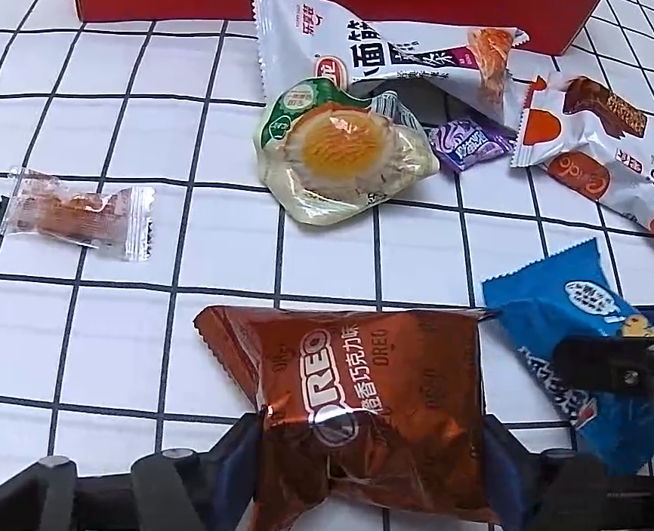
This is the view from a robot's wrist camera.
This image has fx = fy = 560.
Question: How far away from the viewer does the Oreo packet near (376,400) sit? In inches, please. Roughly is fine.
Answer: 5 inches

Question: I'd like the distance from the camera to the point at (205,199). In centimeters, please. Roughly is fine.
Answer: 22 centimeters

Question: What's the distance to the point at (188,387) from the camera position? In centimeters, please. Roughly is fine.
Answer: 19 centimeters

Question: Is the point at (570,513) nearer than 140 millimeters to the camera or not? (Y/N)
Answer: Y

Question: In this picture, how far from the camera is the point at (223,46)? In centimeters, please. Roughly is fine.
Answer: 26 centimeters

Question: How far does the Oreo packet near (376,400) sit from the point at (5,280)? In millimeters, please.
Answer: 152 millimeters

